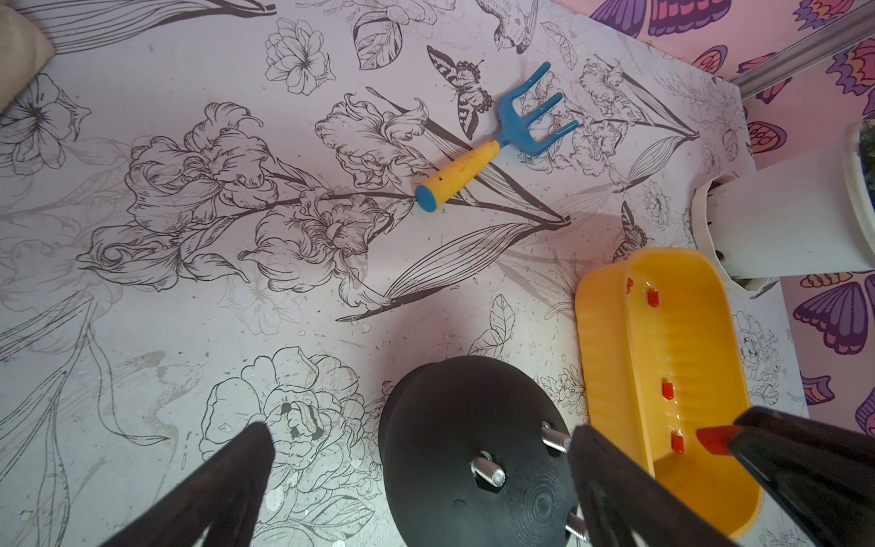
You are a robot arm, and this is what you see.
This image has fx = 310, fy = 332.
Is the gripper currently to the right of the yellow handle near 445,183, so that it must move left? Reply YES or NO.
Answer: NO
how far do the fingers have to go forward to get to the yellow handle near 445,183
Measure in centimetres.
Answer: 20.5
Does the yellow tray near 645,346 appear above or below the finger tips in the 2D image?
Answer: above
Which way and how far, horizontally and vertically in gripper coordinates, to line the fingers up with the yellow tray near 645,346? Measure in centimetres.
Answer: right 26.4 / down 15.2
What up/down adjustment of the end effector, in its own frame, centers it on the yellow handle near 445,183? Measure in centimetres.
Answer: up 3.0
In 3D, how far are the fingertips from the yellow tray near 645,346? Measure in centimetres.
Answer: 37.6
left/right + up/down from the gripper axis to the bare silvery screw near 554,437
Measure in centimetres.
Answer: right 6.7 / down 5.4
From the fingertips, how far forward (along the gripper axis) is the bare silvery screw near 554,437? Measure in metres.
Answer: 0.040
